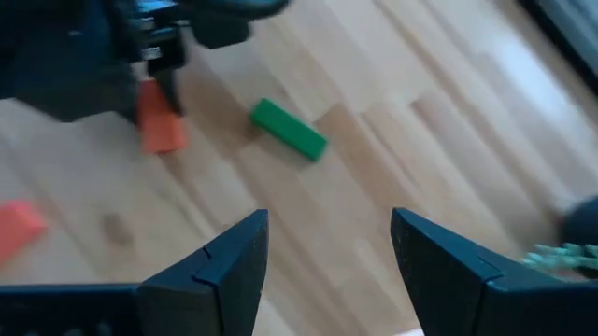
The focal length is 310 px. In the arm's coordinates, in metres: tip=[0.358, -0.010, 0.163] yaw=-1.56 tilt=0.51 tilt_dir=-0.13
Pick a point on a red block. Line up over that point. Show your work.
Red block: at (21, 220)
Spot straight below the gripper: (302, 215)
Gap right in the image ≈ -0.225 m
Gap up in the image ≈ -0.006 m
Image right, in the arm's axes = (cos(yaw), sin(yaw)) = (cos(-1.56), sin(-1.56)) = (0.011, -1.000)
Image up, in the arm's axes = (-sin(yaw), cos(yaw)) = (1.000, 0.011)
Move = gap right · image right + gap up · image up = -0.225 · (0.011, -1.000) + (-0.006) · (1.000, 0.011) = (-0.008, 0.225) m
Target = tip + move = (0.358, -0.010) + (-0.008, 0.225) = (0.350, 0.215) m
Length of the move = √((-0.008)² + 0.225²) = 0.225 m
Lined up before moving (within 0.02 m)? 0.225 ≥ 0.02, so no
